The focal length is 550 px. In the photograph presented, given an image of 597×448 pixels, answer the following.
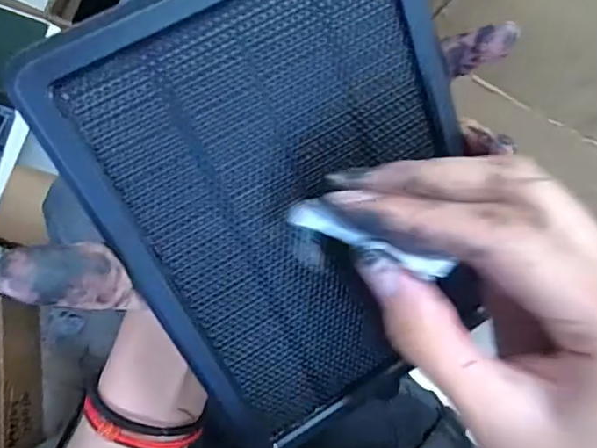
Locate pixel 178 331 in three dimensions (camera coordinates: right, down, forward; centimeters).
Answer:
(-3.7, 3.3, 17.3)

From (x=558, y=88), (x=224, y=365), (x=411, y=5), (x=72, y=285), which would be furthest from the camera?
(x=558, y=88)

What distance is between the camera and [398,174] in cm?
15.5

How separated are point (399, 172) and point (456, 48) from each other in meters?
0.049

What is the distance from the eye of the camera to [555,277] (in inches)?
5.22

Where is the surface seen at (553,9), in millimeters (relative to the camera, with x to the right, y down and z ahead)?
(120, -101, 259)

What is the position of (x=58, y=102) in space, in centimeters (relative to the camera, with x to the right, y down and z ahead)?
(-5.9, -3.0, 13.5)

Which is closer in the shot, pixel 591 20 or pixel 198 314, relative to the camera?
pixel 198 314

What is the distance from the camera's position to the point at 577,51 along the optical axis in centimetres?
27.5

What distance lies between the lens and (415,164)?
154mm

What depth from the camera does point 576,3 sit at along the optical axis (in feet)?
0.833

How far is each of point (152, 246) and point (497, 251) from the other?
0.312 feet

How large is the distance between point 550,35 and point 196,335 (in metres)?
0.223

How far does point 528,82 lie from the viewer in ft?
0.977

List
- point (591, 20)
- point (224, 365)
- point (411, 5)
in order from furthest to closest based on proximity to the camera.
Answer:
point (591, 20)
point (224, 365)
point (411, 5)

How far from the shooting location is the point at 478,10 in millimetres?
264

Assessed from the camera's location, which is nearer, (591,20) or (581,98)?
(591,20)

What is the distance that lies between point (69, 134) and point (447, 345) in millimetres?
113

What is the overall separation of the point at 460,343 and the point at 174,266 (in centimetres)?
8.5

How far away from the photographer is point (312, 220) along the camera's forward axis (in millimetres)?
158

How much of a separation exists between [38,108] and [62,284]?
0.044 meters

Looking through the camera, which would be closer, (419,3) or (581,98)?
(419,3)

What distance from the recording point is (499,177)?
0.150m
